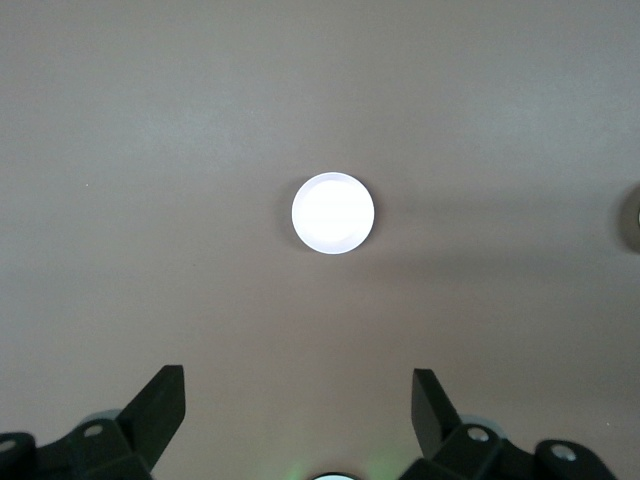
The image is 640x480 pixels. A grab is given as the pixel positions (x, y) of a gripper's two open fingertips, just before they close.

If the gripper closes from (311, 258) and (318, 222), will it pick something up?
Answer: Yes

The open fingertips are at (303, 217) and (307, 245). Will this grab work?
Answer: No

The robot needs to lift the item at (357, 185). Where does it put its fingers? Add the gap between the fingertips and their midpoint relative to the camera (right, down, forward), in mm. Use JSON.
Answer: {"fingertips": [[334, 261], [340, 227]], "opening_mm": 54, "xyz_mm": [22, 0, 605]}

